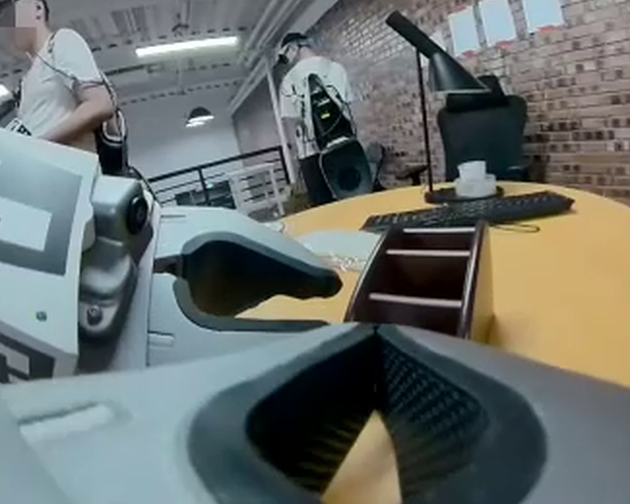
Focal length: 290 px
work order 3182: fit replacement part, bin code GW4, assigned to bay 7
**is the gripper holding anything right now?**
no, it doesn't look like it's holding anything.

**What is the direct line distance between the organizer near (423, 268) and point (192, 156)?**
It's about 514.5 cm.

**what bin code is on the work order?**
the bin code is GW4.

**the depth at the organizer near (423, 268)?**
Roughly 26.5 cm.

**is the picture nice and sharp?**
not really, it's a bit soft and low-res, though the room is bright enough to make things out.

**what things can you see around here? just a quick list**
yellow table, keyboard, desk lamp, office chair, two people

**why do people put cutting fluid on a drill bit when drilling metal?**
it cools and lubricates the bit so it cuts cleaner and lasts longer.

